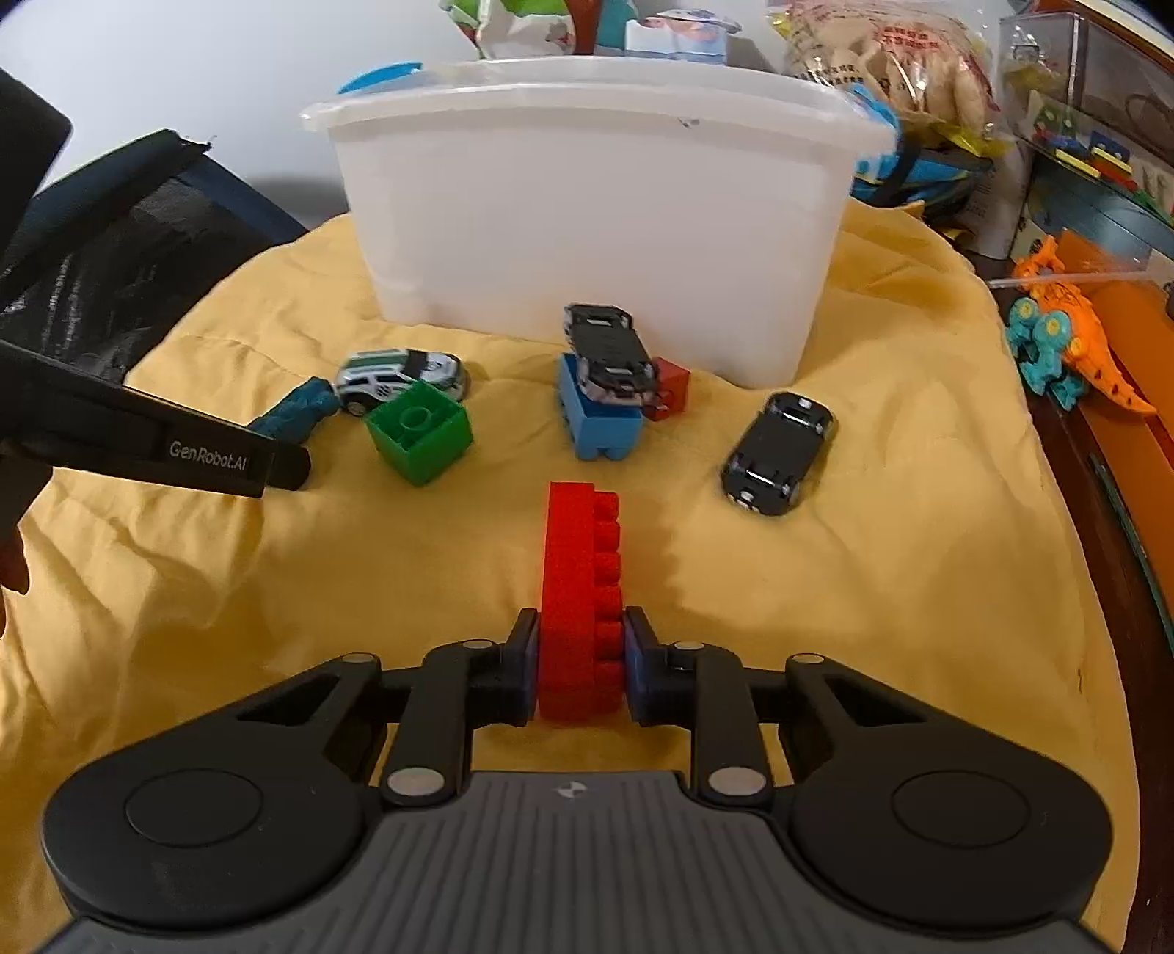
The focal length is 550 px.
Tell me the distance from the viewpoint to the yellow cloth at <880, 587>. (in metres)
Maybe 0.169 m.

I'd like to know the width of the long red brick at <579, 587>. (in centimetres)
The long red brick at <579, 587>: about 2.1 cm.

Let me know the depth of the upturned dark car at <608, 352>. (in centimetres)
About 21.6 cm.

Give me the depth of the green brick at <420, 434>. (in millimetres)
It's 210 mm away.

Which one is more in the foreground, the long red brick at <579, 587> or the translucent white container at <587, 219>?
The long red brick is nearer the lens.

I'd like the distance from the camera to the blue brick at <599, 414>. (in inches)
8.2 in, roughly.

